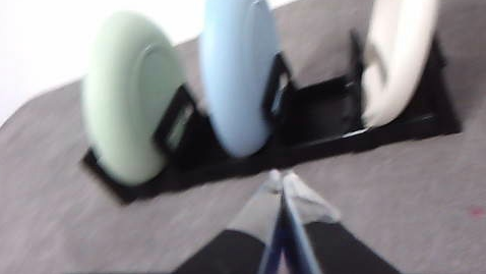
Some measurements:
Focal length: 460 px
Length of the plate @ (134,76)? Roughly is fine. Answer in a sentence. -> It's about 173 millimetres long.
